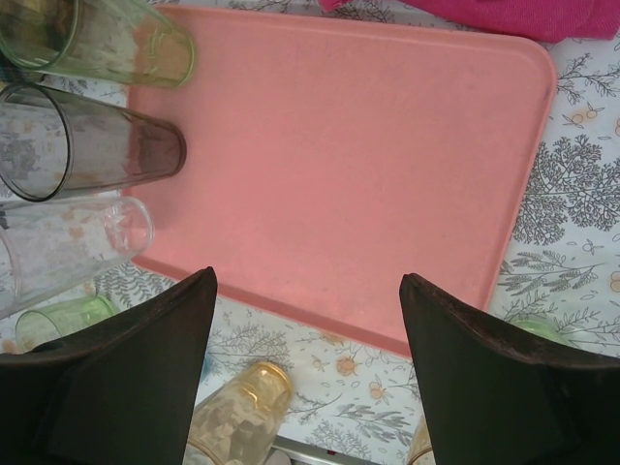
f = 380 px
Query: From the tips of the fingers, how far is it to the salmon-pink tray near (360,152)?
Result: Estimated at 0.206 metres.
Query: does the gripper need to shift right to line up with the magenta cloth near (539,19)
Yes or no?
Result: yes
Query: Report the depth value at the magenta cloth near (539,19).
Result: Estimated at 0.258 metres.
